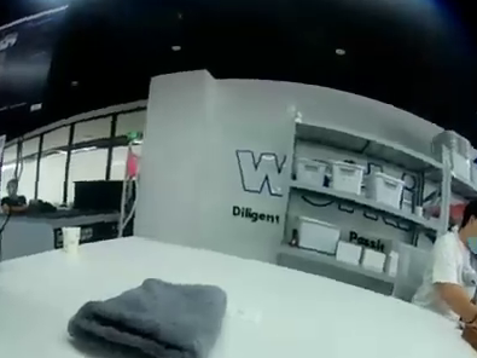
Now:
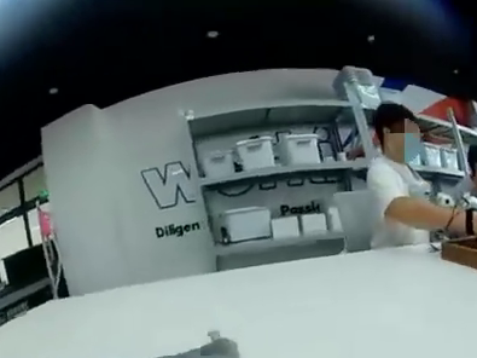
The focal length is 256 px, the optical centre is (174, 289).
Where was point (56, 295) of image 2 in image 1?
[120, 232]
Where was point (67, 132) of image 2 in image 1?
[177, 88]
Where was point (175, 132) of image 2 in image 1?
[279, 127]
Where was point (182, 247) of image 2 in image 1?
[251, 232]
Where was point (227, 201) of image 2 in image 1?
[306, 207]
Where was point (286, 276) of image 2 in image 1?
[343, 292]
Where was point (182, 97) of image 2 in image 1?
[296, 97]
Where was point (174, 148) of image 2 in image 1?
[274, 140]
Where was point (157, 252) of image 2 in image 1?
[227, 228]
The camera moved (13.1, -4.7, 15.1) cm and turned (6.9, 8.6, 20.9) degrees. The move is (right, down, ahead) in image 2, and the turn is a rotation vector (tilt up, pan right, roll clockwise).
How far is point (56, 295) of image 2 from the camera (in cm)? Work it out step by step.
Match in image 1: (120, 232)
Lens distortion: too large to triangulate
Estimated depth ≈ 262.6 cm
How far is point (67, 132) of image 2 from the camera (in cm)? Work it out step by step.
Match in image 1: (177, 88)
Lens distortion: too large to triangulate
Estimated depth ≈ 235.2 cm
